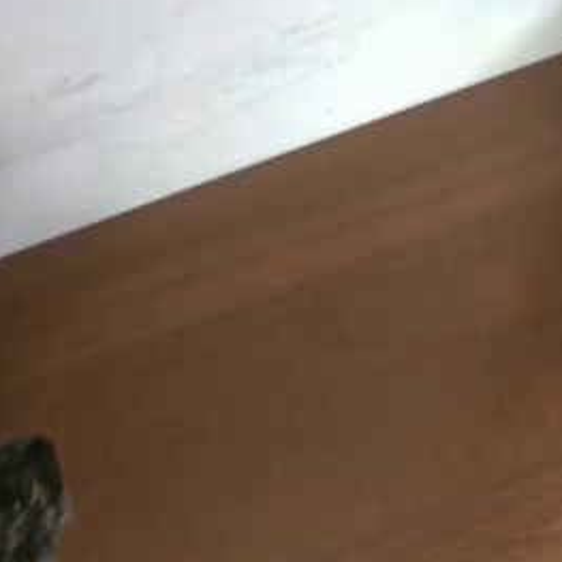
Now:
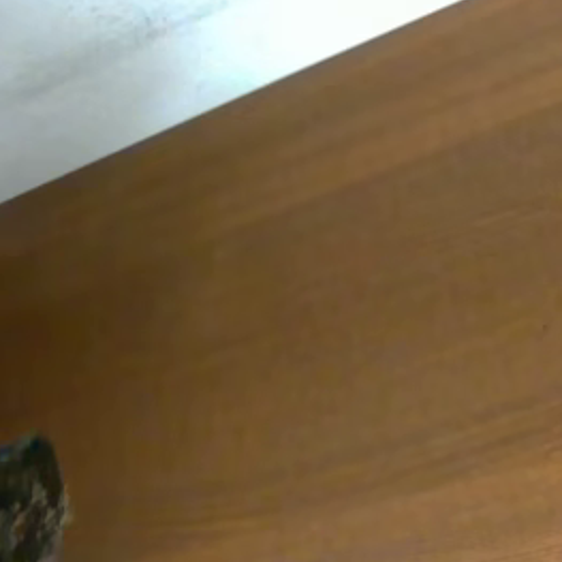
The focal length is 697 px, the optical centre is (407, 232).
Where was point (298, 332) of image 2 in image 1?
[131, 478]
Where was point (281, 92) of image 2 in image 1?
[125, 225]
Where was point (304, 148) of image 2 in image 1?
[147, 283]
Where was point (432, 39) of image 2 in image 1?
[280, 181]
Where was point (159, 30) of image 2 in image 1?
out of view
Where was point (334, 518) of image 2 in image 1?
out of view
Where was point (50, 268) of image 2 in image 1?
out of view
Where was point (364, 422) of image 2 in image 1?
out of view
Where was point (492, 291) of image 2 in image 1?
[332, 431]
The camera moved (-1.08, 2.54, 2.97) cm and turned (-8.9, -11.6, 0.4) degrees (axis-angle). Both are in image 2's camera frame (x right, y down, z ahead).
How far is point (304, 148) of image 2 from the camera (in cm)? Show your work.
In image 1: (147, 283)
Lens distortion: small
Corrected for the turn = (147, 283) rotated by (8.9, 11.6, -0.4) degrees = (298, 176)
Parallax in y = 176 - 148 = 28 px
Pixels from centre = 176 - 232 = -56 px
Depth = (focal length * move down - pixels from centre * move ahead) / parallax = (697 * 2.54 - (-56) * 2.97) / 28 = (1770.38 - (-166.32)) / 28 = 1936.7 / 28 = 69.2 cm
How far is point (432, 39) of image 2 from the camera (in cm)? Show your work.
In image 1: (280, 181)
Lens distortion: small
Corrected for the turn = (280, 181) rotated by (8.9, 11.6, -0.4) degrees = (421, 72)
Parallax in y = 72 - 39 = 33 px
Pixels from centre = 72 - 232 = -160 px
Depth = (focal length * move down - pixels from centre * move ahead) / parallax = (697 * 2.54 - (-160) * 2.97) / 33 = (1770.38 - (-475.2)) / 33 = 2245.58 / 33 = 68.0 cm
